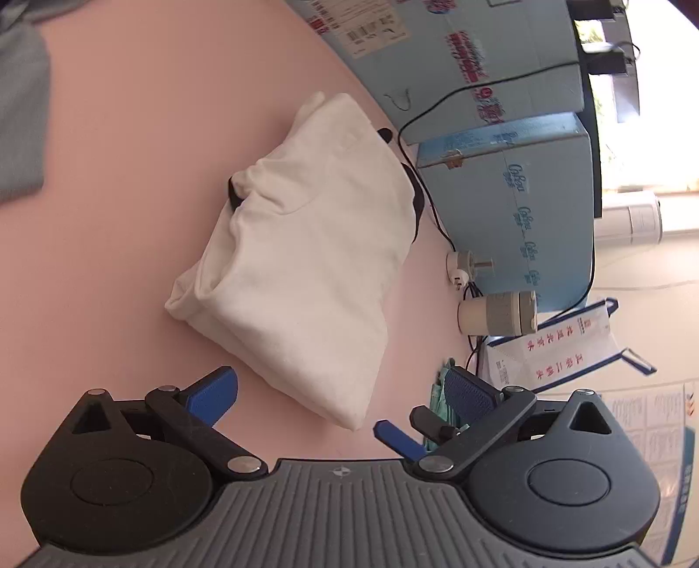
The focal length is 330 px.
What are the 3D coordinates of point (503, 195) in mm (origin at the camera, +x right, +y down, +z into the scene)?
(264, -154, 463)

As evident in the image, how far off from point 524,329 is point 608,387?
1.742m

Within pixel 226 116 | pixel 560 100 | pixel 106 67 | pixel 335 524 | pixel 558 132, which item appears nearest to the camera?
pixel 335 524

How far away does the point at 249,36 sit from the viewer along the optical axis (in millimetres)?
208

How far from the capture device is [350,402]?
21.9cm

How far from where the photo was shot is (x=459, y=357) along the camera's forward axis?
58.4cm

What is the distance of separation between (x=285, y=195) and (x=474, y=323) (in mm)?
485

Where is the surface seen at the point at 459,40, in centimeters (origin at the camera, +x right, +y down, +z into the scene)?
(13.4, -28.0, 26.7)

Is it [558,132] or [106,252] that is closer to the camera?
[106,252]

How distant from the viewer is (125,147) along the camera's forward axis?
0.441ft

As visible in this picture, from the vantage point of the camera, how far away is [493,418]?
3.04 inches

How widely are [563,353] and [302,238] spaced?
2.173ft

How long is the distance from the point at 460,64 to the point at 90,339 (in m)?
0.427

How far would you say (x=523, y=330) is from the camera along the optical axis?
0.510m

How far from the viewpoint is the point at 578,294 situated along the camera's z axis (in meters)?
0.597

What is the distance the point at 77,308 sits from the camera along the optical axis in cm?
11.4

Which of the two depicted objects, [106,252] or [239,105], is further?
[239,105]

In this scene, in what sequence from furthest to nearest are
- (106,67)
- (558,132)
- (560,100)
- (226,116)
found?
(558,132)
(560,100)
(226,116)
(106,67)

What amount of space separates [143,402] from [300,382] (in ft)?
0.356

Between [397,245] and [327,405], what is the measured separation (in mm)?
175

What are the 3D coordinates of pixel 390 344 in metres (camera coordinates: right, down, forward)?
(0.056, 0.058, 0.354)

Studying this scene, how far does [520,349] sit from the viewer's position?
64.7 centimetres

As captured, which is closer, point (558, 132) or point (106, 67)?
point (106, 67)
